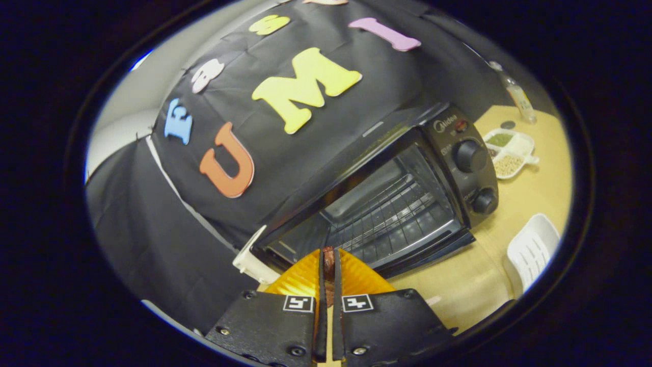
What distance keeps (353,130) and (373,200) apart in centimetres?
28.1

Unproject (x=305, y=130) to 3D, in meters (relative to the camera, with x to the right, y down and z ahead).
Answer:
(-0.085, -0.222, 0.528)

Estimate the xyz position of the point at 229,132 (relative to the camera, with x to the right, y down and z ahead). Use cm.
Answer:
(-42.2, -26.1, 55.2)

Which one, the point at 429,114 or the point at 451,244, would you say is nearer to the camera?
the point at 429,114

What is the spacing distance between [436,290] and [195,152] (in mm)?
998

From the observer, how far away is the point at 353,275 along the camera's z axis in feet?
0.309

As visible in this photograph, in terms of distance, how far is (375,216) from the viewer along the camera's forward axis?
0.328 metres

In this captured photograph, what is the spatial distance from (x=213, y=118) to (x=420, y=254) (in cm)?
87.7

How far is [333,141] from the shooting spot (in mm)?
529

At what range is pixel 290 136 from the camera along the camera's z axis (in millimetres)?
540

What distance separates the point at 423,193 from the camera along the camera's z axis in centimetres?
26.5

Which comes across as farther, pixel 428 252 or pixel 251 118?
pixel 251 118

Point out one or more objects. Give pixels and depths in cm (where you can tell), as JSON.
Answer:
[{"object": "orange ridged dish", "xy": [356, 278], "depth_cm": 9.1}, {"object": "white slotted basket", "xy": [532, 252]}, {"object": "small bottle", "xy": [520, 97]}, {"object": "black toaster oven", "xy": [402, 188], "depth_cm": 32.9}, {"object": "wooden table", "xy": [473, 285]}]

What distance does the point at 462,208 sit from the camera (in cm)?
15.1

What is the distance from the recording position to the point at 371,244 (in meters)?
0.267

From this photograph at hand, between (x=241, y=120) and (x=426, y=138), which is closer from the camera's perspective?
(x=426, y=138)

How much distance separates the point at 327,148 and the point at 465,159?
1.508ft

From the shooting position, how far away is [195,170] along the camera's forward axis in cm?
61.8
